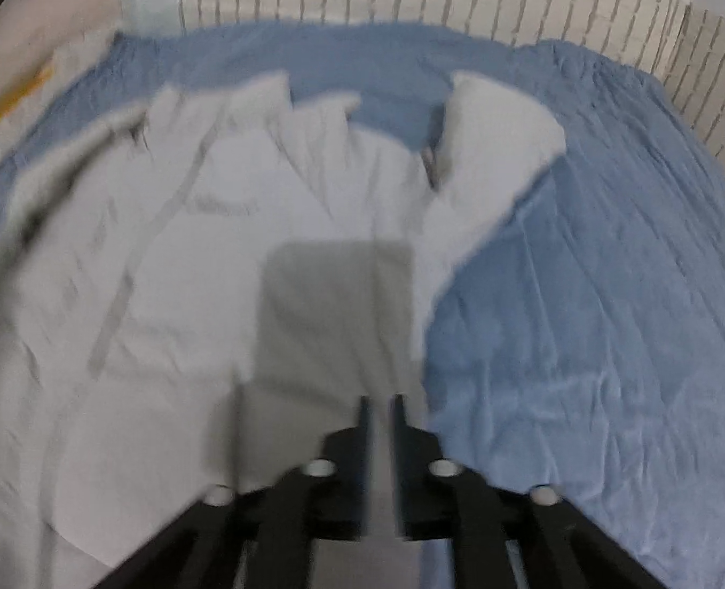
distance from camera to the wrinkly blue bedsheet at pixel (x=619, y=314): 286 mm
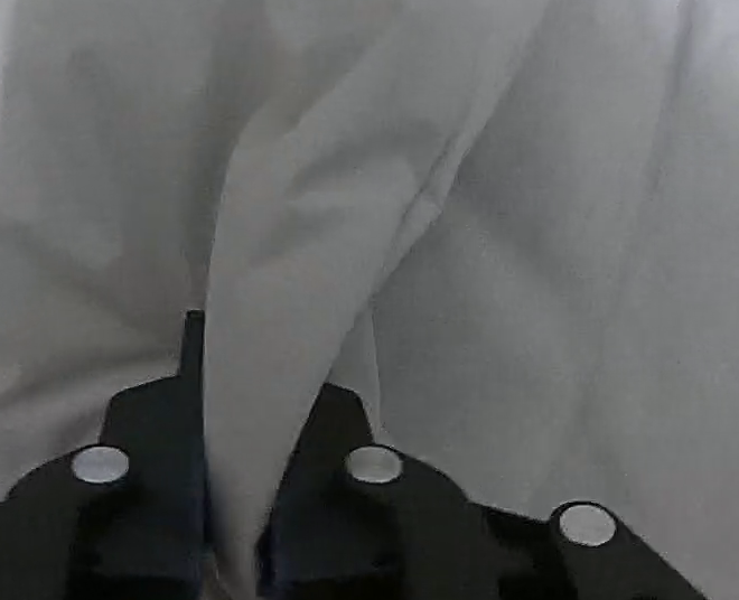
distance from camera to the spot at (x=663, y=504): 129 mm
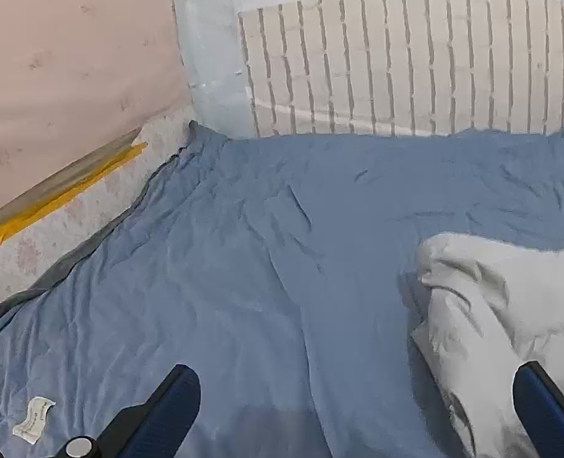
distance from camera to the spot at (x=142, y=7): 1169 mm
